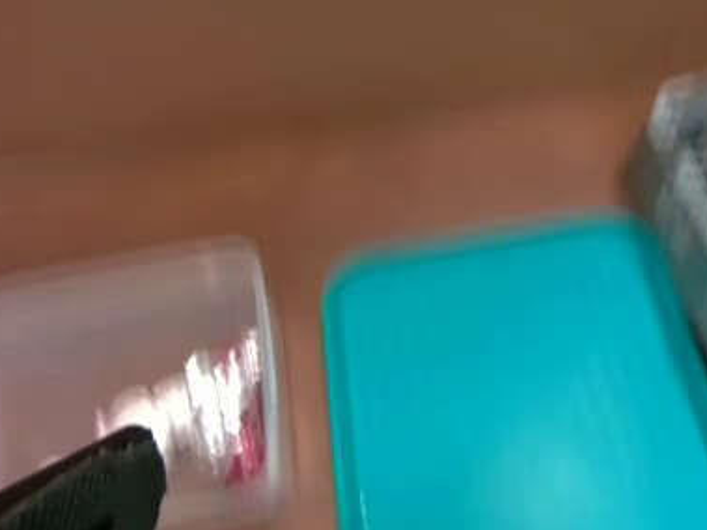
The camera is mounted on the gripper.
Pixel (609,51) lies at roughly 57.7 centimetres from the camera.
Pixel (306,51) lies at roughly 56.1 centimetres from the camera.
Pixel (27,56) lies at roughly 55.7 centimetres from the camera.
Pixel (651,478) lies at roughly 44.1 centimetres from the camera.
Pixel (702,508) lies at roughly 42.5 centimetres from the camera.
